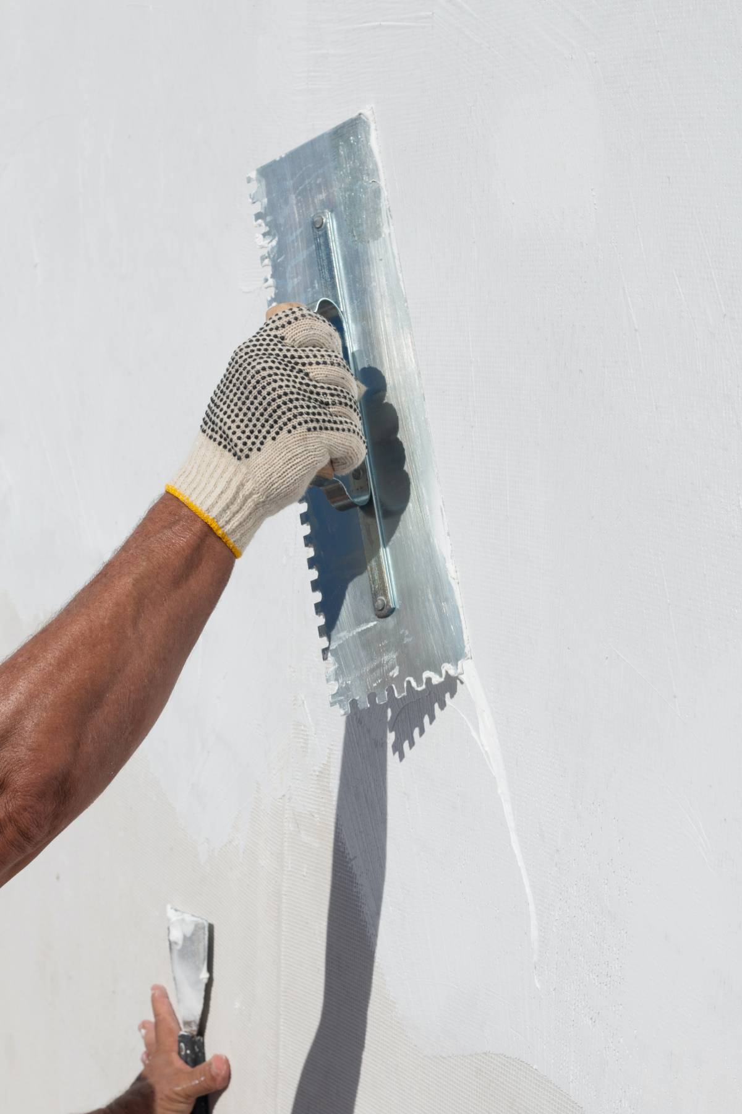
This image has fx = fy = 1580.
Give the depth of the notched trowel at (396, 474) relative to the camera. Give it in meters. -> Roughly 1.345 meters from the viewpoint.
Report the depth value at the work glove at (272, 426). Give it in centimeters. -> 120.0 centimeters.
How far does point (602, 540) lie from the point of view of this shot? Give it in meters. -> Estimated at 1.223 meters.
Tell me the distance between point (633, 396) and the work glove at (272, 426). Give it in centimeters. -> Roughly 27.4 centimeters.
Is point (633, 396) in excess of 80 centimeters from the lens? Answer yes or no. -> Yes
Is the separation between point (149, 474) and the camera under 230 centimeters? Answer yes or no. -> Yes
